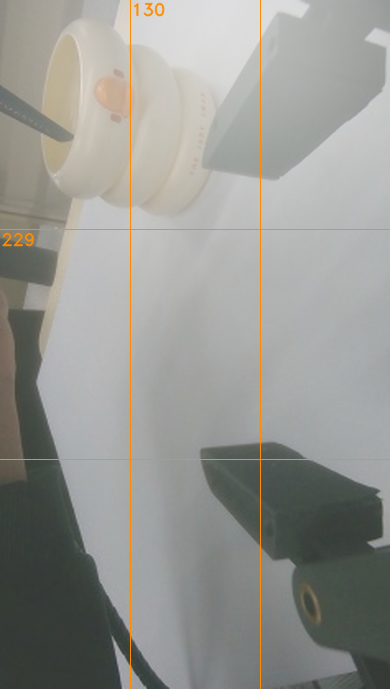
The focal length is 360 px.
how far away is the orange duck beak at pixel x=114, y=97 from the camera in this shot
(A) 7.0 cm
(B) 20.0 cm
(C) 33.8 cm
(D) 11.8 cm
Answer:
B
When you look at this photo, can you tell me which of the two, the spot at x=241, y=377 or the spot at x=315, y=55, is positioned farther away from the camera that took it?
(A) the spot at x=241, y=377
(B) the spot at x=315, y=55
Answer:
A
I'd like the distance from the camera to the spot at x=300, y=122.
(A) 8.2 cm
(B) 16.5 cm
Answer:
A
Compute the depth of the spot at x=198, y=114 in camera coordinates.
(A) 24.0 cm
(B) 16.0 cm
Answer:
A
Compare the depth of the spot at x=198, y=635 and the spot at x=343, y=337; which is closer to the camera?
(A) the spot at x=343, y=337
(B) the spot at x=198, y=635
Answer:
A
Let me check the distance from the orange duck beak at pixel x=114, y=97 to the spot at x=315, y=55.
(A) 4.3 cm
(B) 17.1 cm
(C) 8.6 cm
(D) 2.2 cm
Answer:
B
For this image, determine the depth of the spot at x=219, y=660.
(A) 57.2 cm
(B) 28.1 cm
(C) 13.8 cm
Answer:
B
